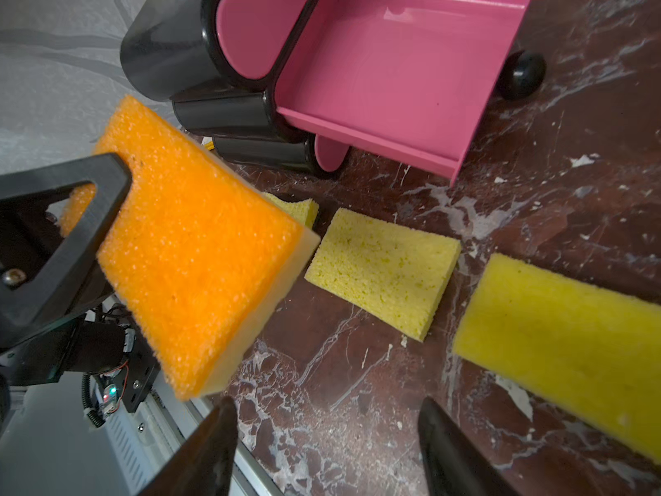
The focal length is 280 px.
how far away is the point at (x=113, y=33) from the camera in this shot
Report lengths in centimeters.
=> roughly 55.6 cm
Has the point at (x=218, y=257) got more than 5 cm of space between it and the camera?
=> yes
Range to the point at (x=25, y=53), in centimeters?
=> roughly 47.8 cm
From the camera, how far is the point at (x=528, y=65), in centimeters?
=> roughly 19.7 cm
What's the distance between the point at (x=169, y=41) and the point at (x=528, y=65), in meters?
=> roughly 0.260 m
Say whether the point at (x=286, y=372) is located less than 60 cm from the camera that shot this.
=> yes
